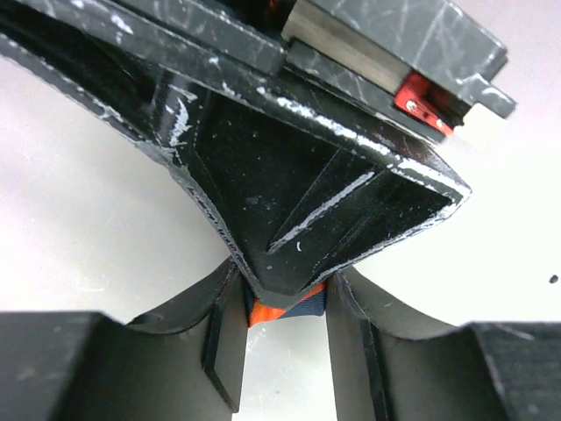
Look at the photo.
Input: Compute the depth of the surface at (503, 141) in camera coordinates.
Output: 154 mm
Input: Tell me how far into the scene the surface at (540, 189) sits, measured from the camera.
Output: 156 mm
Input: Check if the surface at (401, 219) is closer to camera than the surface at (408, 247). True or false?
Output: True
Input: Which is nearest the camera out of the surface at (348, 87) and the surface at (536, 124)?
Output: The surface at (348, 87)
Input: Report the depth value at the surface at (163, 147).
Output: 64 mm
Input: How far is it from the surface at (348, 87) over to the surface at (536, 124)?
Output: 136 mm
